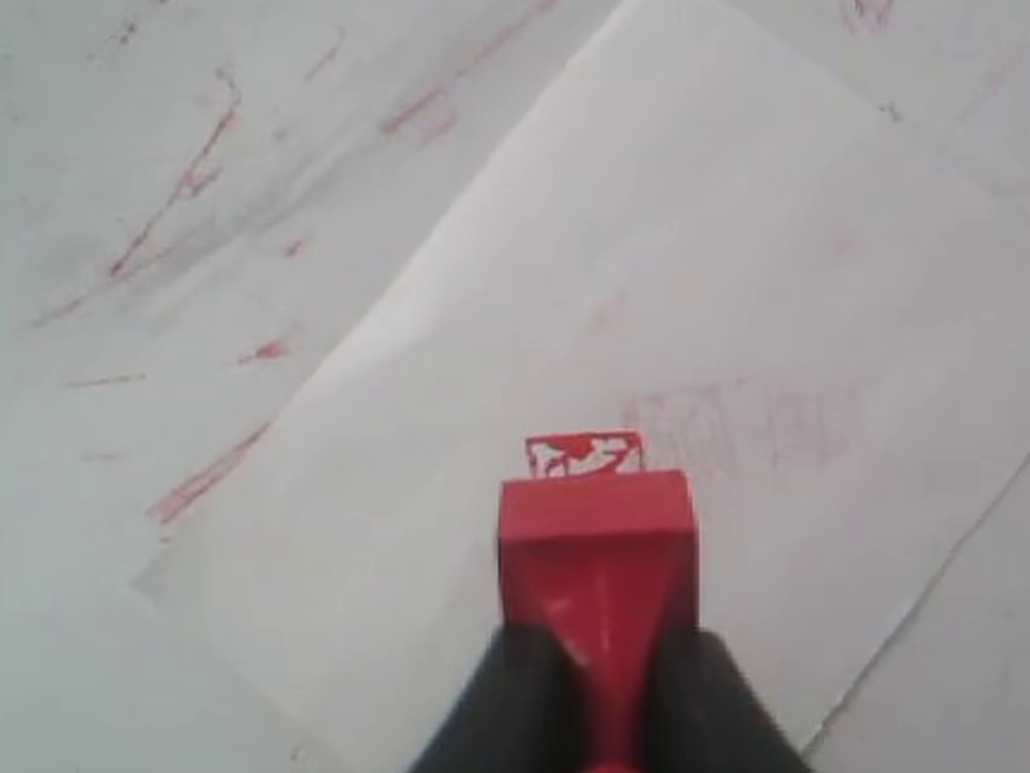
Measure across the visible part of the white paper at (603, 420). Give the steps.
True size ~ 10.4 cm
Edge pixels: (412, 259), (879, 652)
Size in the image = sqrt((879 - 412)**2 + (652 - 259)**2) = 610 px
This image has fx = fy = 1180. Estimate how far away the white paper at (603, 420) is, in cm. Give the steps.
Distance = focal length * true size / size in the image = 1180 * 10.4 / 610 = 20.1 cm
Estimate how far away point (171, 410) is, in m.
0.204
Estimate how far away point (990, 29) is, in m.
0.210
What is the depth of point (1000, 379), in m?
0.202
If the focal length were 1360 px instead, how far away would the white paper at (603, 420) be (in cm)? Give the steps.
Distance = focal length * true size / size in the image = 1360 * 10.4 / 610 = 23.2 cm
